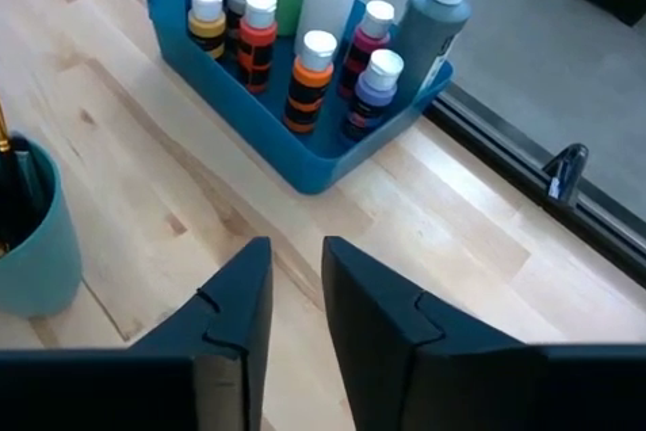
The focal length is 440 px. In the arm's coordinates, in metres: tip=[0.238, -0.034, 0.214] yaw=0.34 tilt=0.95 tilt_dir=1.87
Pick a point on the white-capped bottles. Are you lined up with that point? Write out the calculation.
White-capped bottles: at (316, 79)
Where the gripper would land if lowered straight down: (262, 397)
Gap right in the picture ≈ 0.041 m
Gap up in the picture ≈ 0.234 m
Picture right, in the arm's axes = (cos(yaw), sin(yaw)) = (cos(0.34), sin(0.34)) = (0.943, 0.333)
Picture up, in the arm's axes = (-sin(yaw), cos(yaw)) = (-0.333, 0.943)
Move = gap right * picture right + gap up * picture up = 0.041 * (0.943, 0.333) + 0.234 * (-0.333, 0.943) = (-0.039, 0.234) m
Goal = tip + move = (0.238, -0.034) + (-0.039, 0.234) = (0.199, 0.200) m
Distance to move = sqrt((-0.039)^2 + 0.234^2) = 0.237 m
Lined up (within 0.02 m)? 0.237 >= 0.02, so no
